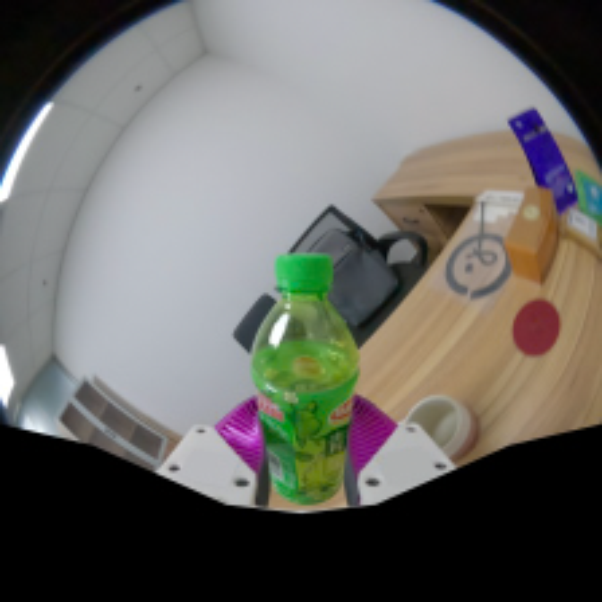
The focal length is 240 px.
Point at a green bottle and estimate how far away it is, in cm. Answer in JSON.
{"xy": [305, 399], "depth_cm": 8.6}
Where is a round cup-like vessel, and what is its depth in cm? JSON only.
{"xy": [439, 428], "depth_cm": 22.7}
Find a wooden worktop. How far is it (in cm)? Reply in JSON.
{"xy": [444, 296], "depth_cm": 38.1}
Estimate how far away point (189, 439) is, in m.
0.08
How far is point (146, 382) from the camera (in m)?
1.71
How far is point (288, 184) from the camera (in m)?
1.36
